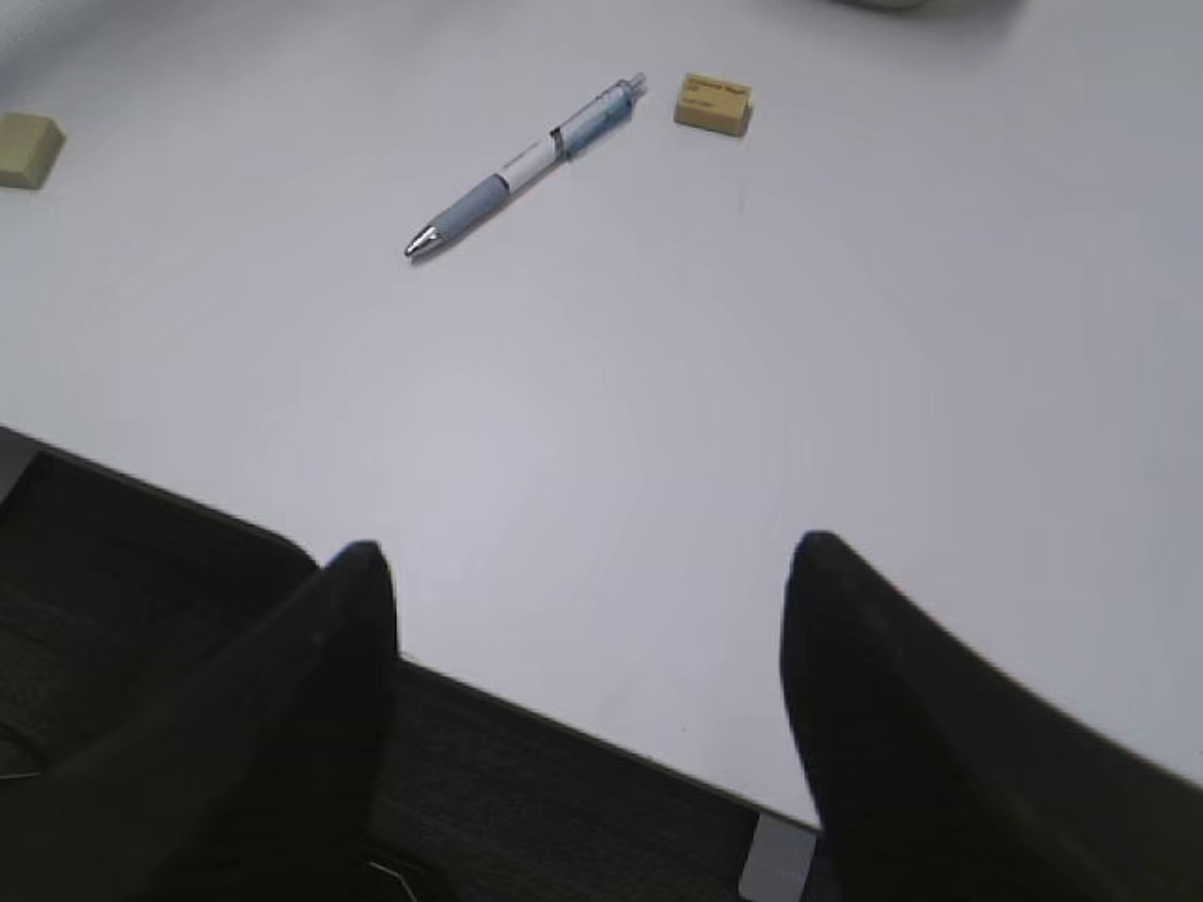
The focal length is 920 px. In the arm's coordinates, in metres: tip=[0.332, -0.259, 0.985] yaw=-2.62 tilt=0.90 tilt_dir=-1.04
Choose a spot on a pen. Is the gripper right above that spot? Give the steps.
Pen: at (611, 108)
Going straight down, the gripper lands at: (595, 860)
Offset right in the picture ≈ 0.010 m
Offset up in the picture ≈ 0.288 m
Picture right, in the arm's axes = (cos(yaw), sin(yaw)) = (cos(-2.62), sin(-2.62)) = (-0.867, -0.498)
Picture up, in the arm's axes = (-sin(yaw), cos(yaw)) = (0.498, -0.867)
Move = offset right × picture right + offset up × picture up = 0.010 × (-0.867, -0.498) + 0.288 × (0.498, -0.867) = (0.135, -0.255) m
New position = tip + move = (0.332, -0.259) + (0.135, -0.255) = (0.467, -0.514) m
Length of the move = √(0.135² + (-0.255)²) = 0.289 m
Lined up (within 0.02 m)? 0.289 ≥ 0.02, so no
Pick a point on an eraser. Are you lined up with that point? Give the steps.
Eraser: at (711, 104)
Going straight down, the gripper lands at: (595, 860)
Offset right in the picture ≈ 0.056 m
Offset up in the picture ≈ 0.288 m
Picture right, in the arm's axes = (cos(yaw), sin(yaw)) = (cos(-2.62), sin(-2.62)) = (-0.867, -0.498)
Picture up, in the arm's axes = (-sin(yaw), cos(yaw)) = (0.498, -0.867)
Move = offset right × picture right + offset up × picture up = 0.056 × (-0.867, -0.498) + 0.288 × (0.498, -0.867) = (0.095, -0.278) m
New position = tip + move = (0.332, -0.259) + (0.095, -0.278) = (0.427, -0.537) m
Length of the move = √(0.095² + (-0.278)²) = 0.294 m
Lined up (within 0.02 m)? 0.294 ≥ 0.02, so no
